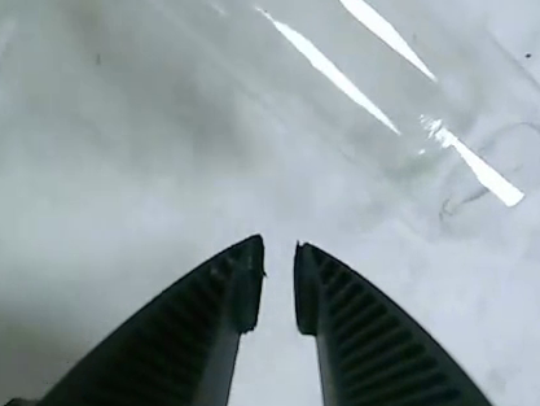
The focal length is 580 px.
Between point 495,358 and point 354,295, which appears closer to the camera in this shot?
point 354,295

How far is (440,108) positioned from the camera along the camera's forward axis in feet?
0.49

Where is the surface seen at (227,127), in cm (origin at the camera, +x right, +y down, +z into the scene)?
(-1.2, -2.0, 15.9)

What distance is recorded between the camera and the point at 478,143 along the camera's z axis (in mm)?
153

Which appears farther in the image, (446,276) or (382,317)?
(446,276)

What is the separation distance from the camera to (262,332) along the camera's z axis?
17.4 centimetres

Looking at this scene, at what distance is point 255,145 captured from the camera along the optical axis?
0.521 feet

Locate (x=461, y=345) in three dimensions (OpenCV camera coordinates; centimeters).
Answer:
(5.7, 4.2, 17.1)

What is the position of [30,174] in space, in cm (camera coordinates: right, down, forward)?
(-6.6, -0.8, 16.7)

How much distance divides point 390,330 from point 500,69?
3.21 inches

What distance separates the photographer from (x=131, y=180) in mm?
166

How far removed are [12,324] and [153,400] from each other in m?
0.11

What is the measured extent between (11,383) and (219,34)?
0.405 ft

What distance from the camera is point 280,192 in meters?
0.16

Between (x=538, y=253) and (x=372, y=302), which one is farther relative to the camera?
(x=538, y=253)

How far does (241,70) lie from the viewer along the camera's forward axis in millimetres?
153

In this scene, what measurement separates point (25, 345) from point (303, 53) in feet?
0.39

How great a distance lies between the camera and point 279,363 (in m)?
0.18

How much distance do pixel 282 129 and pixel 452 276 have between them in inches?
2.54

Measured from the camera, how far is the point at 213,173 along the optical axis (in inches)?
6.43

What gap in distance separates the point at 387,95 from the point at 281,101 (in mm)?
28
